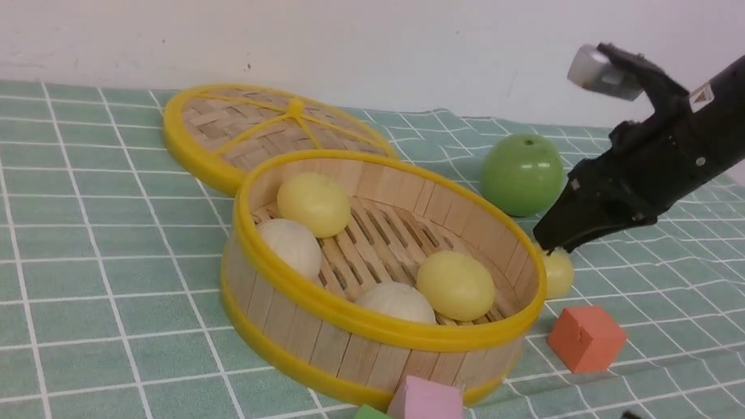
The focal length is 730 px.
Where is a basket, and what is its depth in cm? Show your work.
Position in the image: (347, 349)
Opposite edges: (231, 234), (525, 332)
Size in the image = √((525 − 231)² + (332 − 234)²) = 310 px
True size ≈ 19.1 cm
Distance = focal length × true size ÷ size in the image = 730 × 19.1 ÷ 310 = 45.0 cm
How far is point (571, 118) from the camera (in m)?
1.015
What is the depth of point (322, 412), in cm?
42.3
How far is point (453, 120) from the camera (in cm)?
89.3
